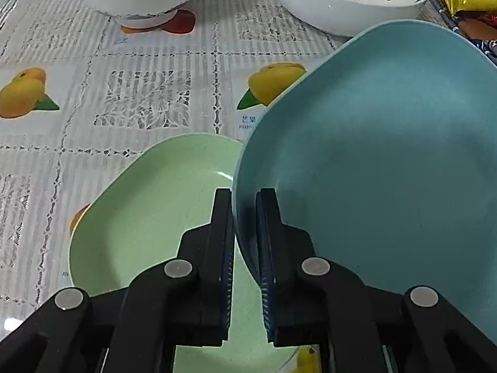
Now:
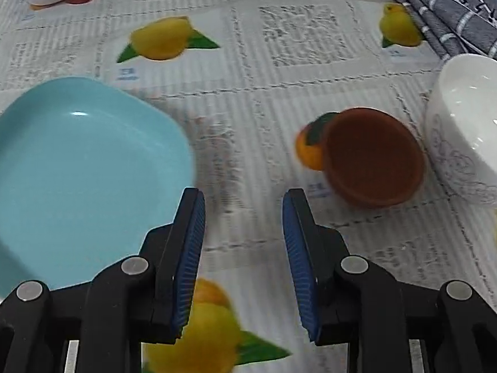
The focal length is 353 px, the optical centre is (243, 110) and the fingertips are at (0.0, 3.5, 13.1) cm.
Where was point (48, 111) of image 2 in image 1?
[181, 167]
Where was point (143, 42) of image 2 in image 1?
[261, 89]
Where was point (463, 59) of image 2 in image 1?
out of view
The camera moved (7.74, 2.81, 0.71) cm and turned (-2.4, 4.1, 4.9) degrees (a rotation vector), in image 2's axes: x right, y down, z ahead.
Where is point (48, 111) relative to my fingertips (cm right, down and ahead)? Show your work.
Same point in image 1: (181, 167)
Lens distortion: too large to triangulate
Depth by eye: about 21.5 cm
Right of the camera: about -13.3 cm
Down from the camera: about 0.1 cm
From the fingertips = (right, down, depth) - fingertips = (-13.3, 0.1, 21.5) - (0.0, 3.5, 13.1) = (-13.3, -3.4, 8.4) cm
Between the fingers? no
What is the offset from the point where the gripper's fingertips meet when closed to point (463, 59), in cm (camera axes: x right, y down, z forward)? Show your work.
Same point in image 1: out of view, so can't triangulate
Depth by eye: about 22.7 cm
Right of the camera: about 16.6 cm
Down from the camera: about -3.8 cm
From the fingertips = (right, down, depth) - fingertips = (16.6, -3.8, 22.7) - (0.0, 3.5, 13.1) = (16.6, -7.3, 9.6) cm
Between the fingers? no
